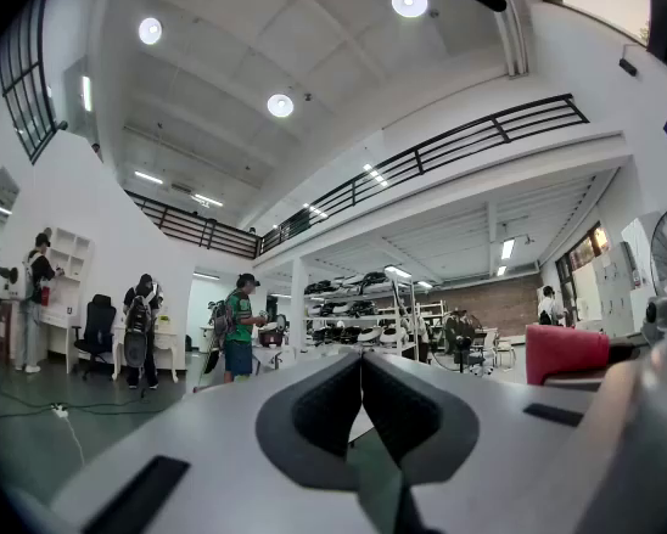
Weighing the point at 486,364 against the point at 514,321 for camera distance, the nearer is the point at 486,364.
Weighing the point at 465,347 against the point at 485,215 for camera distance, the nearer is the point at 465,347.
Weighing the point at 335,161 against the point at 477,206 for camera distance, the nearer is the point at 477,206.
The Euclidean distance from the point at 477,206 to the point at 514,321 measures 18.1 ft.
In camera coordinates, the point at 341,332 has a depth of 9.3 ft.
The actual distance between the point at 341,332 and the point at 335,161 is close to 13.9 ft.
